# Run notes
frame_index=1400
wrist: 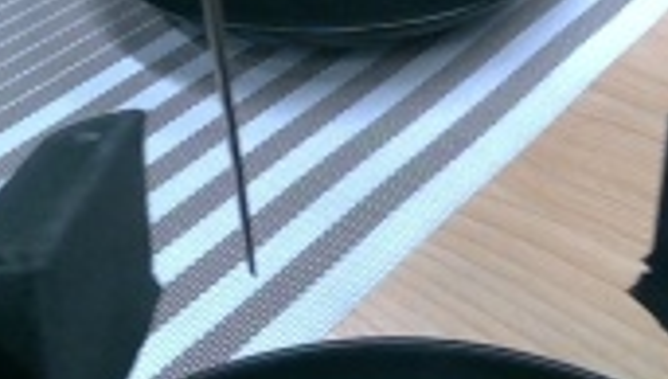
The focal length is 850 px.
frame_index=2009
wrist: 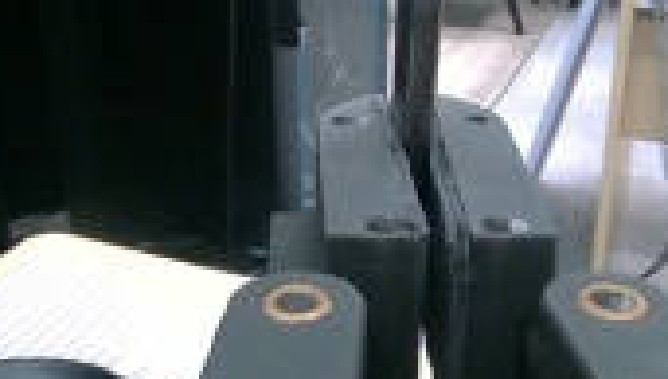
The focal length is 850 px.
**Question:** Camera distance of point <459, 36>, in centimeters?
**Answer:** 331cm from the camera.

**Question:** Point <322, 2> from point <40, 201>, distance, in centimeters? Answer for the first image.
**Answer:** They're about 28cm apart.

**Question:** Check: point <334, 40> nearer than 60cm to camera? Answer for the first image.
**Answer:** yes

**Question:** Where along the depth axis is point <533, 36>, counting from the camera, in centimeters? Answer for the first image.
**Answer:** About 33cm from the camera.

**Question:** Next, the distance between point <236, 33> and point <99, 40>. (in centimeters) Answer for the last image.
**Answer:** Around 28cm.

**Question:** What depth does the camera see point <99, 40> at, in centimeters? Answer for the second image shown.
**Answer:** Close to 156cm.

